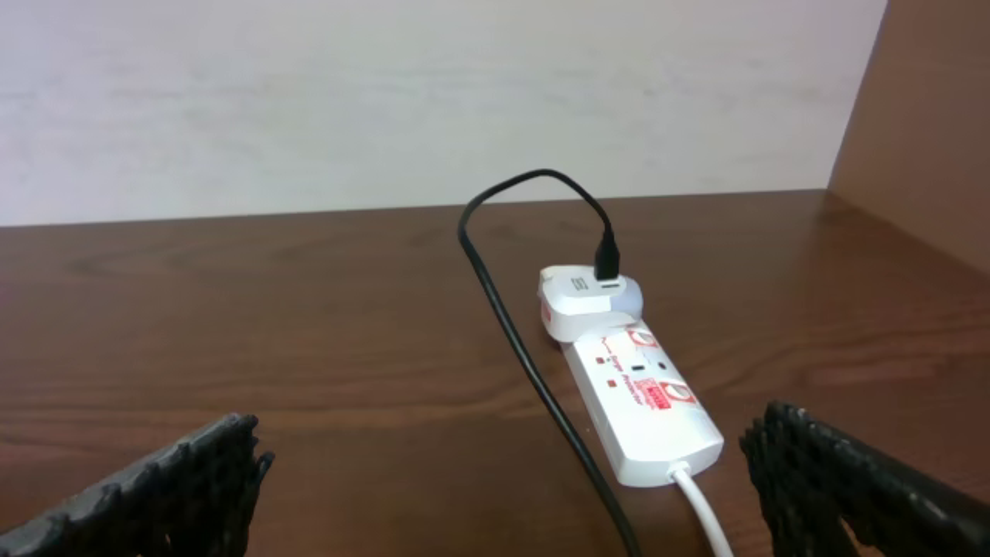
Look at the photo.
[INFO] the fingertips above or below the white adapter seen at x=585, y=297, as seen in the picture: below
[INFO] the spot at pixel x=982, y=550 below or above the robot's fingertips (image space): below
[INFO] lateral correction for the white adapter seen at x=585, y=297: right
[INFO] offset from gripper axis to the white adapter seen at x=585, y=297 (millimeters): right by 67, down by 95
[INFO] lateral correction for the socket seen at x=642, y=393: right
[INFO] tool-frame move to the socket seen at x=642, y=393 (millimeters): right by 92, down by 122, forward by 179
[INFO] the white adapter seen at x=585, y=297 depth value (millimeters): 365
